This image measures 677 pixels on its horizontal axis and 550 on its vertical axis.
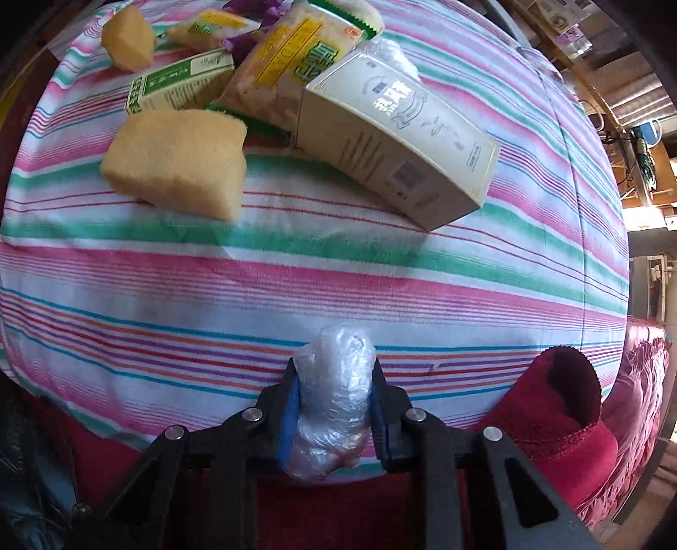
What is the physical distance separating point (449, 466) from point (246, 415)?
0.060m

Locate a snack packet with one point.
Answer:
(287, 67)

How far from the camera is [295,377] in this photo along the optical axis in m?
0.097

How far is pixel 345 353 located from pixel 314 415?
2.6 cm

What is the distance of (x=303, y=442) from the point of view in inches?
3.38

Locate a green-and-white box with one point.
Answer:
(182,83)

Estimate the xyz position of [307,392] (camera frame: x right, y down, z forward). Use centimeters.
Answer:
(-1.0, 3.7, 9.4)

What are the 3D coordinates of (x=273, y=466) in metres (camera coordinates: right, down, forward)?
(-0.016, 0.046, 0.058)

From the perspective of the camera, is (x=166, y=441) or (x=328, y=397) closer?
(x=166, y=441)

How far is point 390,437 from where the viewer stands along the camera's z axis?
0.067 m

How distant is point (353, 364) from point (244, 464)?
2.12 inches

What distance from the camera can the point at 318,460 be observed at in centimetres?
8.3

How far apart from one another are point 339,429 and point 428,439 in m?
0.036

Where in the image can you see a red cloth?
(554, 414)

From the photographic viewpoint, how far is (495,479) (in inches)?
1.66

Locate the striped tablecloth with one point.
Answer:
[295, 270]

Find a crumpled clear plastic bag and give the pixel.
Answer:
[334, 398]

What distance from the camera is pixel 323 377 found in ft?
0.301

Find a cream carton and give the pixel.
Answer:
(397, 140)

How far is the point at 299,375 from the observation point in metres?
0.098

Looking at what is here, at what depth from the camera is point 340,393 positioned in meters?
0.088

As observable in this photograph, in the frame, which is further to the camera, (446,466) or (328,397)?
(328,397)
